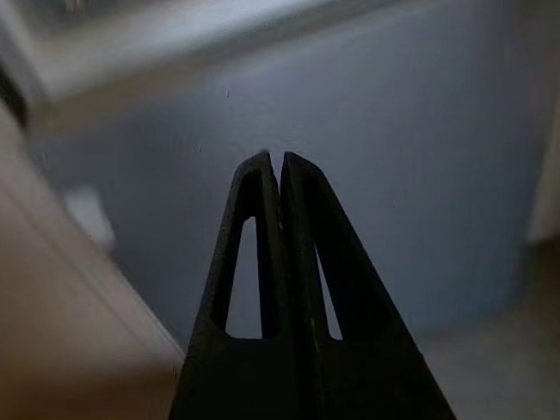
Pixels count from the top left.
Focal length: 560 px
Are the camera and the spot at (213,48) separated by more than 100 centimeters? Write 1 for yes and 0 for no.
0
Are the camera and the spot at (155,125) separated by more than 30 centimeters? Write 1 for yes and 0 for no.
1
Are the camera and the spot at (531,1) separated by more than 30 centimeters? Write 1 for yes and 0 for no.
1
